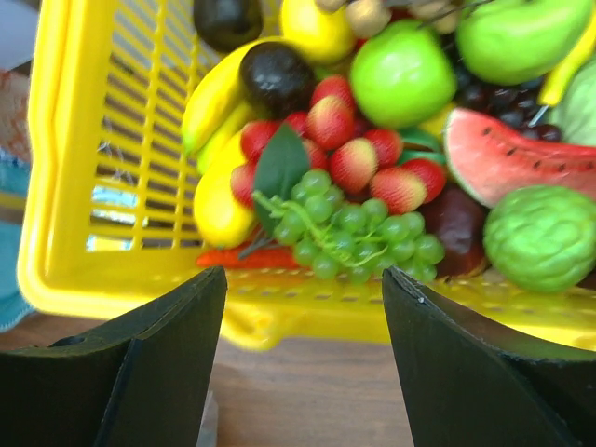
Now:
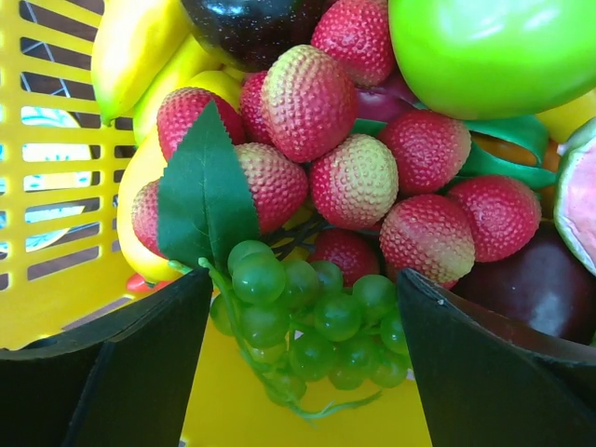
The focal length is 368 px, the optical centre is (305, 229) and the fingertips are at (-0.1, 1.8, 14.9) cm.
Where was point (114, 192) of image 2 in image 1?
[183, 204]
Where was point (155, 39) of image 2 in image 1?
[219, 109]
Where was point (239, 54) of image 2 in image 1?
[275, 107]
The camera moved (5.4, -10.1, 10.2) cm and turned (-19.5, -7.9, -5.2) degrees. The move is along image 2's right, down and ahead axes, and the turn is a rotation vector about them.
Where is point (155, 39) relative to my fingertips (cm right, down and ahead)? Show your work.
Same point in image 1: (219, 109)
Lens distortion: small
With the camera's turn undone = (219, 109) rotated by (19.5, 7.9, 5.2) degrees = (279, -56)
Parallax in x = 279 - 155 = 124 px
Pixels from centre = 279 - 305 = -26 px
Depth = (focal length * move right - pixels from centre * move ahead) / parallax = (368 * 5.4 - (-26) * 10.2) / 124 = (1987.2 - (-265.2)) / 124 = 2252.4 / 124 = 18.2 cm
Right of the camera = (x - centre x) * depth / focal length = (155 - 305) * 18.2 / 368 = -7.4 cm
Down from the camera = (y - centre y) * depth / focal length = (39 - 229) * 18.2 / 368 = -9.4 cm
From the fingertips = (right, down, depth) - fingertips = (-7.4, -9.4, 18.2) - (-0.1, 1.8, 14.9) = (-7.3, -11.2, 3.3) cm
Is that point where the fingertips would close? no
